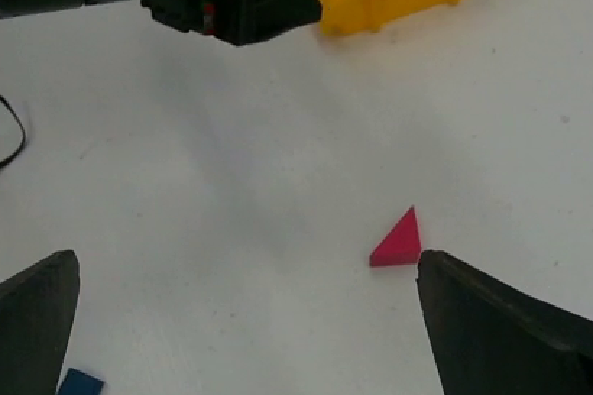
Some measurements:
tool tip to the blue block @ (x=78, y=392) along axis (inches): 3.2
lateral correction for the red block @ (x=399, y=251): right
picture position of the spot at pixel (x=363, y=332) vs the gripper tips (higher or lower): lower
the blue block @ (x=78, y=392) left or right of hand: left
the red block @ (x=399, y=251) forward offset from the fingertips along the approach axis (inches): 6.5
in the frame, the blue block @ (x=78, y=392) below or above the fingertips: below
